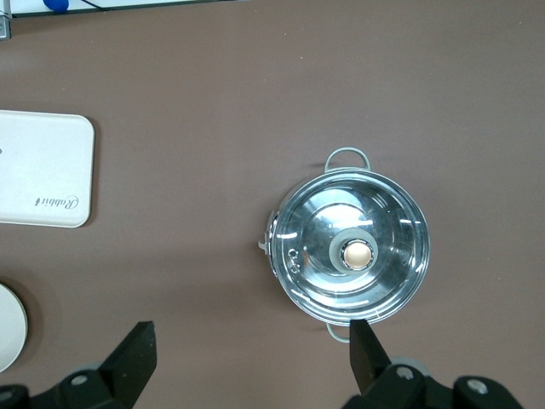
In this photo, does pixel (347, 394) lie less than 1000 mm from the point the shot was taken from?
yes
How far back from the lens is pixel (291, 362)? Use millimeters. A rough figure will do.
roughly 645 mm
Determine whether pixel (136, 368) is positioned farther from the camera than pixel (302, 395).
no
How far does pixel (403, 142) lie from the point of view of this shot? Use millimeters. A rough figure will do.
roughly 627 mm
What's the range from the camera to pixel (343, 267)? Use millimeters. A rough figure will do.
roughly 475 mm
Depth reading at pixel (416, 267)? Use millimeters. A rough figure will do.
roughly 514 mm
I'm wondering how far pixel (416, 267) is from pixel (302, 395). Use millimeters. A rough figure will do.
roughly 350 mm
